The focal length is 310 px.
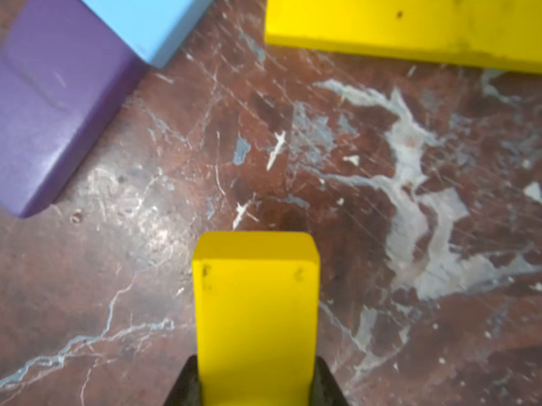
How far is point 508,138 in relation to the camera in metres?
0.10

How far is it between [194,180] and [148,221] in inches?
0.87

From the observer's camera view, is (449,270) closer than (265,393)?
No

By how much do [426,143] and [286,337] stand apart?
2.82 inches

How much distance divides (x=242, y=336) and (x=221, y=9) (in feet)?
0.28

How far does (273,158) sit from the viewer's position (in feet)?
0.34

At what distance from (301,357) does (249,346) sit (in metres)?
0.01

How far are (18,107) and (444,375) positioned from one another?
0.553 feet

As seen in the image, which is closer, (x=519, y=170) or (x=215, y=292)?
(x=215, y=292)

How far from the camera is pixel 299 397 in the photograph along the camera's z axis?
3.21 inches

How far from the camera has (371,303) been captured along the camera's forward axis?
11.7 centimetres

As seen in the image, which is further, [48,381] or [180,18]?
[48,381]

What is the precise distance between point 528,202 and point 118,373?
0.530 feet

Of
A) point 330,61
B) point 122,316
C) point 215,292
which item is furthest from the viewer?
point 122,316

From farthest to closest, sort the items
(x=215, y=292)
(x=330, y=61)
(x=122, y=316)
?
(x=122, y=316) → (x=330, y=61) → (x=215, y=292)

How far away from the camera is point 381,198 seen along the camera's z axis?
10.7 cm

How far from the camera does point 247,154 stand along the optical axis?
10.2 centimetres

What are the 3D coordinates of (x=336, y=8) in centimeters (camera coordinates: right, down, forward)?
(1.7, -4.7, 7.9)

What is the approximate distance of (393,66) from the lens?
96mm

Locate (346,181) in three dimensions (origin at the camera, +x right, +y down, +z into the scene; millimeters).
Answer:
(25, -7, 105)

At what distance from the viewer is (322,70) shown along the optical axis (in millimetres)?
96

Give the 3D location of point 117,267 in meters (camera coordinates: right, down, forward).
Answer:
(-0.057, 0.022, 0.112)

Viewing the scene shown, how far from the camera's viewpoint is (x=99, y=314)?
0.12 metres
